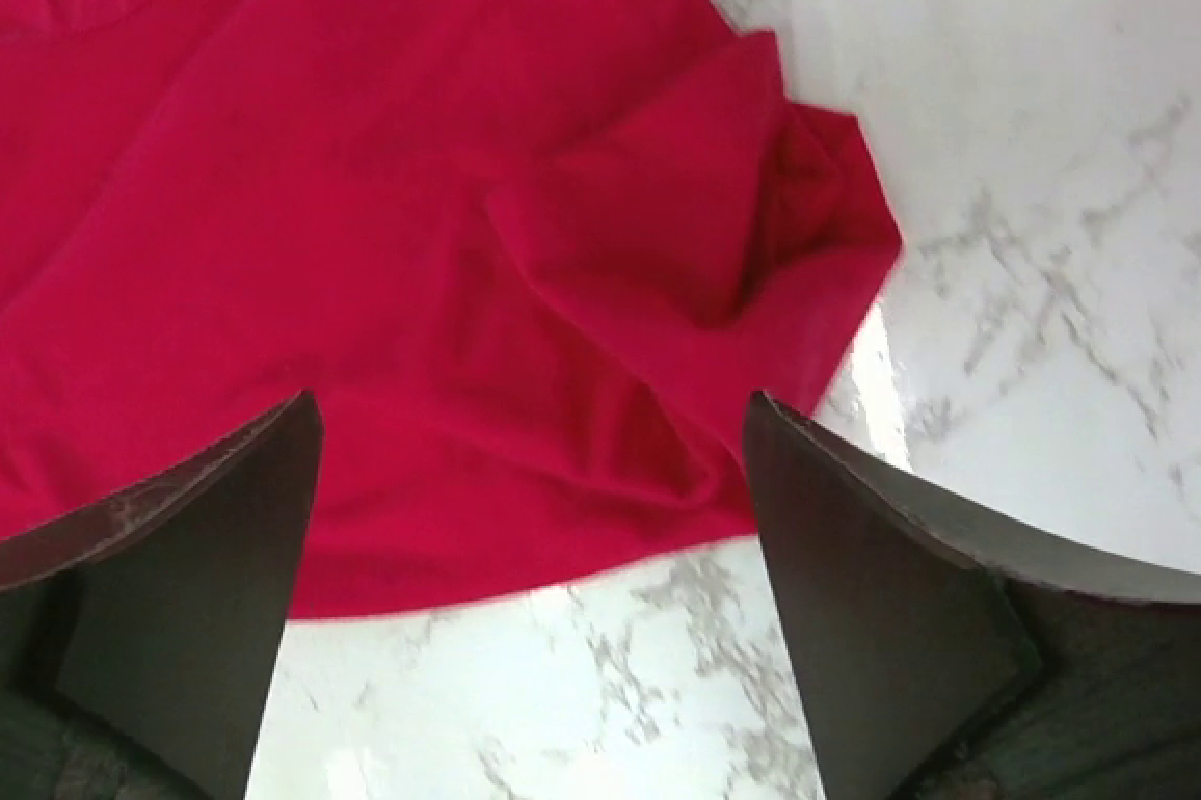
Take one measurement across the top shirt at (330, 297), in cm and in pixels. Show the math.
Physical size ~ 22.5 cm
Opposite edges: (145, 125), (616, 564)
Apparent size = sqrt((616 - 145)**2 + (564 - 125)**2) = 644 px
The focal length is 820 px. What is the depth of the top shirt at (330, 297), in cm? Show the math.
Depth = focal length * physical size / apparent size = 820 * 22.5 / 644 = 28.6 cm
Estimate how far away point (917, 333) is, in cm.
24.1
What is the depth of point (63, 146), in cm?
29.9
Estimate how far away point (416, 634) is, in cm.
30.2
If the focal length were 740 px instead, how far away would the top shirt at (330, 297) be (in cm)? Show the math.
Depth = focal length * physical size / apparent size = 740 * 22.5 / 644 = 25.9 cm
